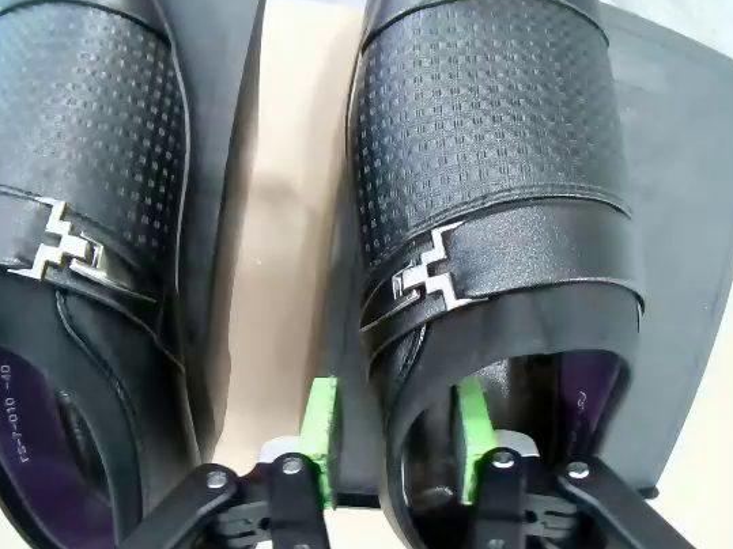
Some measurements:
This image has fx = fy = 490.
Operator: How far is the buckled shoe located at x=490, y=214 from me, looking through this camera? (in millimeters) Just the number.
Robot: 128
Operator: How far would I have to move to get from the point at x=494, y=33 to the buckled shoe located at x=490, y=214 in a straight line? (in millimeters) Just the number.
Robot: 65
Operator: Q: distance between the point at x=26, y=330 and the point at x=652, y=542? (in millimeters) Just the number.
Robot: 151
